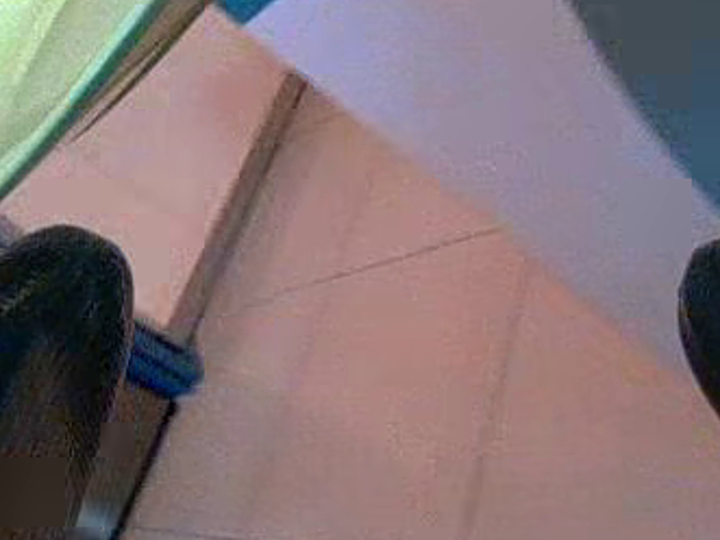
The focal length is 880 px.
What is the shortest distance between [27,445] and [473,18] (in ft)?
1.400

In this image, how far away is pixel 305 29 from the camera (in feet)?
1.678

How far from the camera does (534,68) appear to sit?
480 millimetres

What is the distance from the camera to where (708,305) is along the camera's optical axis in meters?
0.098

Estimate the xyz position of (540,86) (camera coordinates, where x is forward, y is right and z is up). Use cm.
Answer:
(49.2, 10.1, 10.4)

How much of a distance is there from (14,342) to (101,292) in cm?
1.8

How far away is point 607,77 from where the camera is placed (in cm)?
46.8

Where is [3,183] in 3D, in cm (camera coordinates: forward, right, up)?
(14.1, -5.8, 1.4)

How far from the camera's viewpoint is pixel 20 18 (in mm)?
265

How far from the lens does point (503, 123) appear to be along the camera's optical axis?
53.2cm

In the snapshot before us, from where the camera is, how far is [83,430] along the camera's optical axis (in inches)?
3.35

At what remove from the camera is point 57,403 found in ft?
0.253

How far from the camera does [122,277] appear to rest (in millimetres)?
99

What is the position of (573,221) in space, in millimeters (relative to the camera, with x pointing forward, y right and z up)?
(601, 144, 34)
